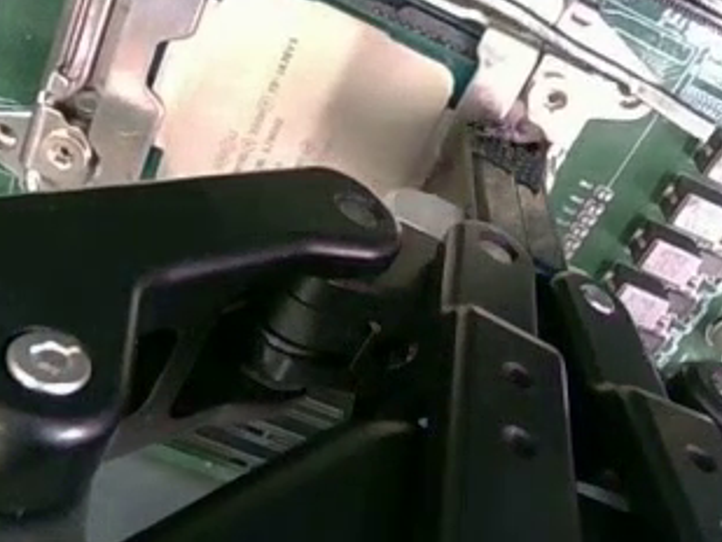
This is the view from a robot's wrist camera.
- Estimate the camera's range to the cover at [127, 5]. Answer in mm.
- Around 145 millimetres
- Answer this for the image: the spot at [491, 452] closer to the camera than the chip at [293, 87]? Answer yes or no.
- Yes
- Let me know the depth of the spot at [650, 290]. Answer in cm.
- Around 16.5 centimetres
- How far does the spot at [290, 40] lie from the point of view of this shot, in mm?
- Around 143 millimetres
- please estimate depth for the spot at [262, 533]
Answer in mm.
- Around 73 millimetres
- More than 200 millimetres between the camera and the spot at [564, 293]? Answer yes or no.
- No
